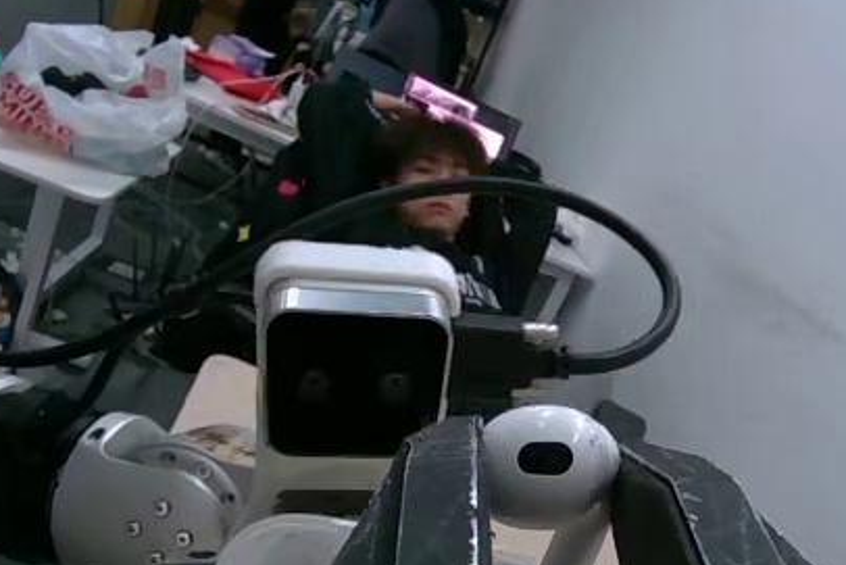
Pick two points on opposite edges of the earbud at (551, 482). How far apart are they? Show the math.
Physical span ~ 1.4 cm
Opposite edges: (551, 407), (551, 526)
Apparent span = 526 - 407 = 119 px
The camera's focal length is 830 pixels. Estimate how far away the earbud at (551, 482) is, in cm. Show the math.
Distance = focal length * physical span / apparent span = 830 * 1.4 / 119 = 9.8 cm
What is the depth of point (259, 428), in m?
0.193
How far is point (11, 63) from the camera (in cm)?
130.5
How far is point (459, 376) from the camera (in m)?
0.197
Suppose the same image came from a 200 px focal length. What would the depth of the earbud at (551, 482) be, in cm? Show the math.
Distance = focal length * physical span / apparent span = 200 * 1.4 / 119 = 2.4 cm
